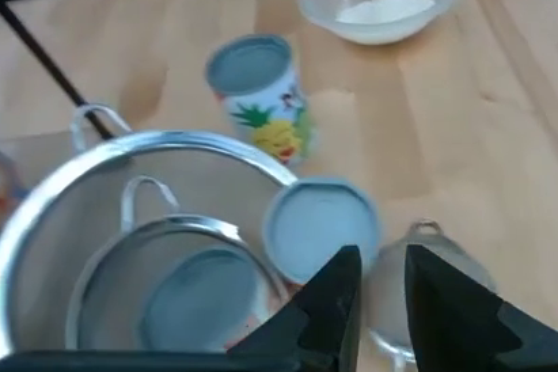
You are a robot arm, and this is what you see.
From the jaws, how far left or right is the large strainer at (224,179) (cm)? Left 8.4 centimetres.
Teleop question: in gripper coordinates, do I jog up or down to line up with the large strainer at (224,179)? Down.
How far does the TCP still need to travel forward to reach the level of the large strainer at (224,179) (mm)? 171 millimetres.
